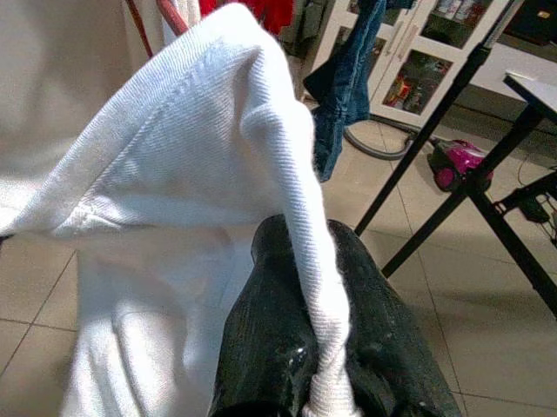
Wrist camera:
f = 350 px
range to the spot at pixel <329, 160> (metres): 0.649
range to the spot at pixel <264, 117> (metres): 0.063
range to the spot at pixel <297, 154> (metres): 0.062
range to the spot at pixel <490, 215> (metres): 0.748
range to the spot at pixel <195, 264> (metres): 0.117
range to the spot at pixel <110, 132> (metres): 0.077
